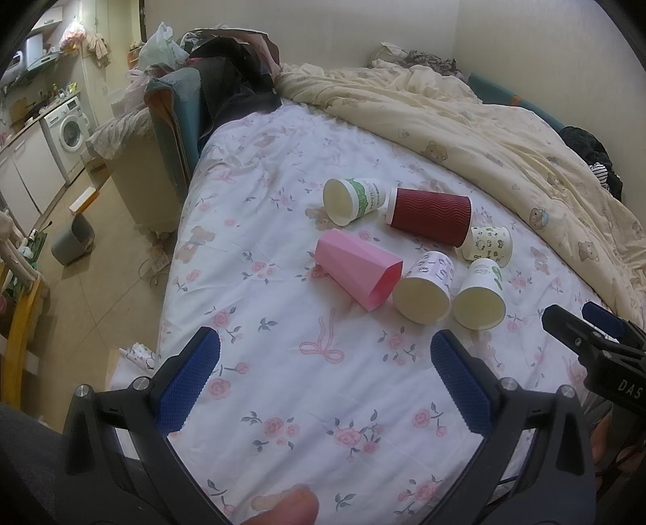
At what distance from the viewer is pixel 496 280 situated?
0.250 m

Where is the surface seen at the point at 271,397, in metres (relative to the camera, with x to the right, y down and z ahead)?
(-0.050, 0.130, 0.206)

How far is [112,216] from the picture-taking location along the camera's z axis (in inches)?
41.36

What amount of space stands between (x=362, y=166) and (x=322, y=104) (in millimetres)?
383

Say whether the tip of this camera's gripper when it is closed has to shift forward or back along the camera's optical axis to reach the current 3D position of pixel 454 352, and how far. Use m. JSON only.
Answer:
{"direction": "back", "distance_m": 0.045}

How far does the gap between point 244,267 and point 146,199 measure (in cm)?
70.3

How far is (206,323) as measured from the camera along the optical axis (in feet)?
0.790

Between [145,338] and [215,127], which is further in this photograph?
[145,338]

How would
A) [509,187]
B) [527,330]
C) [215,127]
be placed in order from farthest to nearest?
[215,127], [509,187], [527,330]

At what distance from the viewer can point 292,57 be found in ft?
3.302

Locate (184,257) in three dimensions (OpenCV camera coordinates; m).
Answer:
(-0.187, -0.003, 0.295)

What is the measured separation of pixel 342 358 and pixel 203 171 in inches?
16.68

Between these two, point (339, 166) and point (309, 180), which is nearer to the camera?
point (309, 180)

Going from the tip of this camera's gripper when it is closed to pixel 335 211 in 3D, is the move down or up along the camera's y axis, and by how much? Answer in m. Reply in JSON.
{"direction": "up", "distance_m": 0.108}

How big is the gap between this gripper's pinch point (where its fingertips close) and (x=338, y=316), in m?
0.153

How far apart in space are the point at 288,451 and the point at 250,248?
24.9 cm

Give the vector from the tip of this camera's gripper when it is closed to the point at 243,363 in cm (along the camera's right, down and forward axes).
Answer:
(-7.9, 6.7, 8.9)

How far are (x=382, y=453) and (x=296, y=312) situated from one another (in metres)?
0.178

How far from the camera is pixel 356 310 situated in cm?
28.7

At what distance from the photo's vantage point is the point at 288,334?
0.255 metres

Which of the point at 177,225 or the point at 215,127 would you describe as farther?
the point at 177,225

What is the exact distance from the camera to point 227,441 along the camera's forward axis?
0.538ft

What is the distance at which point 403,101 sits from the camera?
66.3 centimetres

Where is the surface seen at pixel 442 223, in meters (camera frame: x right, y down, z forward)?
(0.172, -0.052, 0.332)

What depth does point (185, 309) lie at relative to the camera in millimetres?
244

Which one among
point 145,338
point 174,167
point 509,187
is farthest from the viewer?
point 145,338

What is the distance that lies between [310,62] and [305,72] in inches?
15.65
